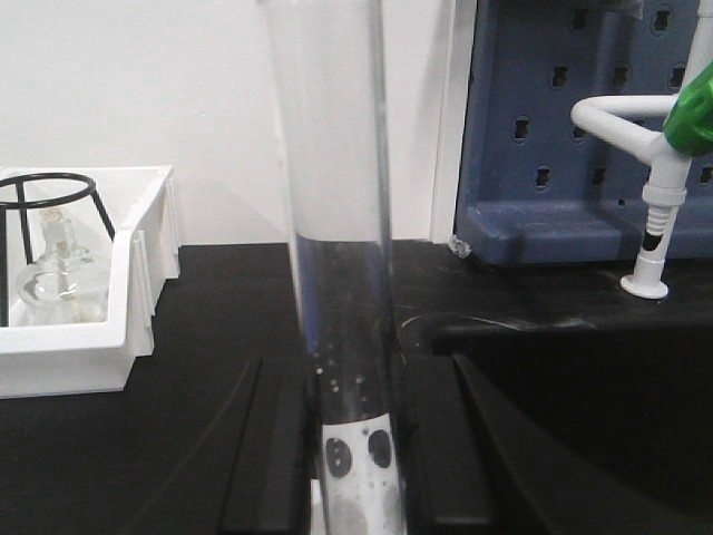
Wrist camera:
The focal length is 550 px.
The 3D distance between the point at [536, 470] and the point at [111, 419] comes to 15 inches.
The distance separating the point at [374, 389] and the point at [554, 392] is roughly 18 inches.
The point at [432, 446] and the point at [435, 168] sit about 23 inches from each other.
